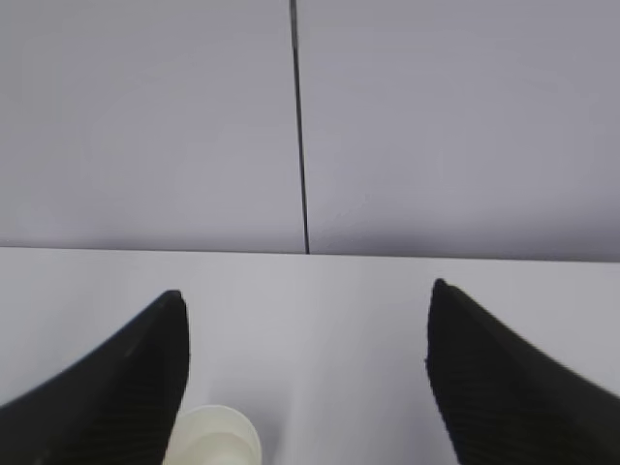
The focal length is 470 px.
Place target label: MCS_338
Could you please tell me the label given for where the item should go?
The label is MCS_338.

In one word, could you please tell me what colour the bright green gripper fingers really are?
Black

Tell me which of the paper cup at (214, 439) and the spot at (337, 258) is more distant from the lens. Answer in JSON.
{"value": "spot at (337, 258)"}

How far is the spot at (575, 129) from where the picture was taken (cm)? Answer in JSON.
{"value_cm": 41.4}

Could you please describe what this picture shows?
Two black gripper fingers reach over a plain whitish surface with a pale, round, cup-like object partly in view between them and grey upright panels behind.

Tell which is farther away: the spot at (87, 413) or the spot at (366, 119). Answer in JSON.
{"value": "spot at (366, 119)"}

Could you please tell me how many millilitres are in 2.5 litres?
There are 2,500 millilitres in 2.5 litres.

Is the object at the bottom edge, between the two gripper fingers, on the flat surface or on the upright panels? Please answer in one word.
Surface

